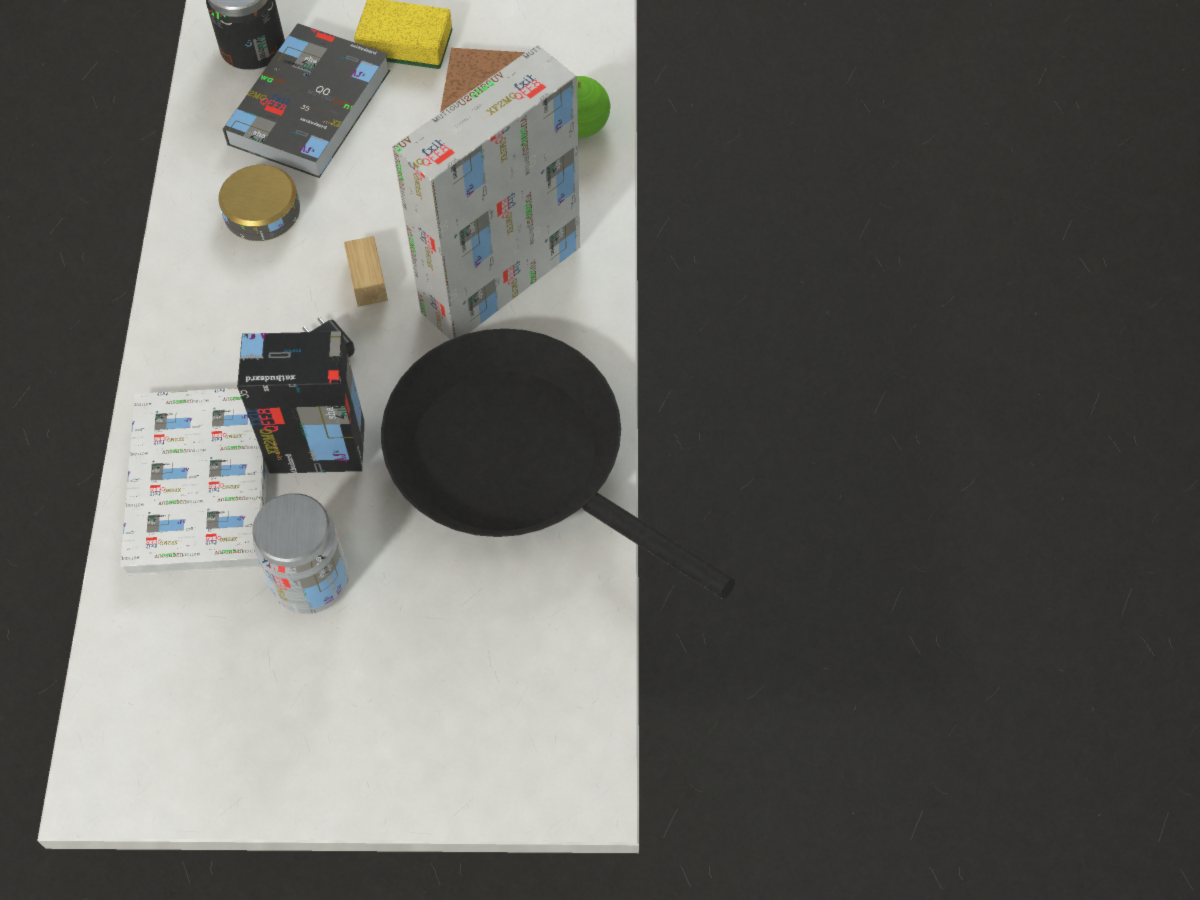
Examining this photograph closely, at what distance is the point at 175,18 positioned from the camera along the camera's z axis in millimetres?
2793

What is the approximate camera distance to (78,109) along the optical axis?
2.695 meters

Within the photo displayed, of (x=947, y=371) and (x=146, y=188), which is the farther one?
(x=146, y=188)

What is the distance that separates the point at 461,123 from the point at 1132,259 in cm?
138.4

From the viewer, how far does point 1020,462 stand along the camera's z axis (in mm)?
2371

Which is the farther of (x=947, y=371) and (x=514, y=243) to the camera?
(x=947, y=371)

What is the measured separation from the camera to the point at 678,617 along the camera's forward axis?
7.395 ft

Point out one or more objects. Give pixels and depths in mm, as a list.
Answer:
- pan (515, 442): 1684 mm
- can (259, 202): 1796 mm

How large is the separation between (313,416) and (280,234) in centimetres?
32.2

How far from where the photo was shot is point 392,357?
5.707 ft

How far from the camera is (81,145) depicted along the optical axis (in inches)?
104.67

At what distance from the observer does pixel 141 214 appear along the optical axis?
8.500 feet

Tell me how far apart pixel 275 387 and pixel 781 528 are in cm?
98.3

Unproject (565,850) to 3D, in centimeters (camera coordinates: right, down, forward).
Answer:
(-3.1, 36.5, 150.4)

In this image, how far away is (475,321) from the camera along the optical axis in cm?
174.7

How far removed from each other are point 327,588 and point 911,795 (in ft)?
3.046

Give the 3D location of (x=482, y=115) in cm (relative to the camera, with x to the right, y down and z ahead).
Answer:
(-11.0, -31.3, 154.4)

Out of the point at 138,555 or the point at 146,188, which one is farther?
the point at 146,188
